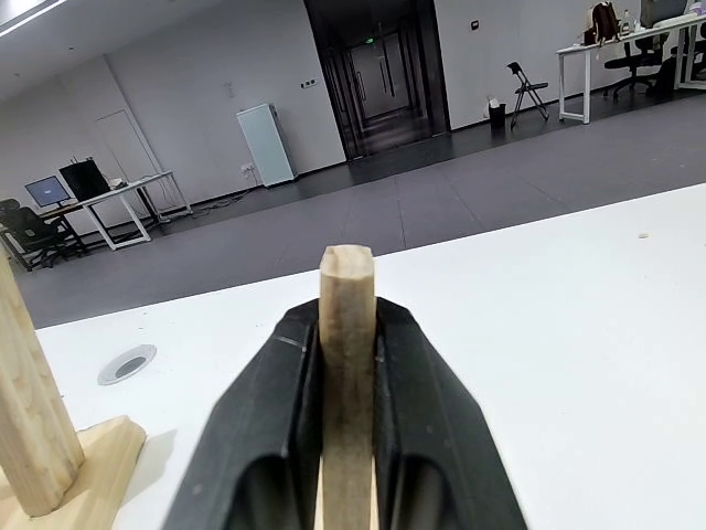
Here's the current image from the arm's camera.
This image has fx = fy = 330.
- Is the distance from the camera to the point at [150, 315] greater than the distance to the point at [703, 343]?
- yes
- Does the gap between the lens and the point at [162, 445] exceed 0.55 meters?
- no
- What distance is the point at [532, 370] from the camera at?
- 0.210 meters
- Is the distance from the camera to the point at [28, 442] greater than the distance to the point at [536, 286]?
- no
- Compute the depth of the point at [180, 364] in camera coordinates.
- 0.328 meters
- distance the point at [532, 370] and the point at [162, 445]
- 0.261 meters
